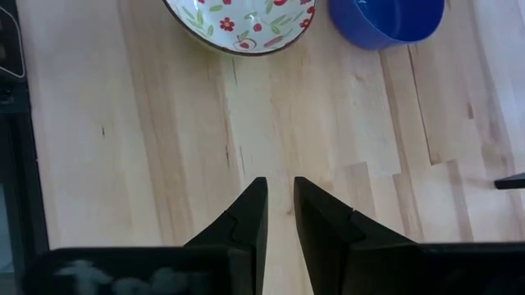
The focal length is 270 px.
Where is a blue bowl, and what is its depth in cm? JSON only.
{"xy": [387, 23], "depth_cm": 29.9}
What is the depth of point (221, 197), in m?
0.222
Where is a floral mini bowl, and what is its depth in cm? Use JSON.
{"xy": [250, 28], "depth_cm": 23.3}
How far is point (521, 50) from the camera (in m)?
0.374
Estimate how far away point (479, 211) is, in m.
0.319
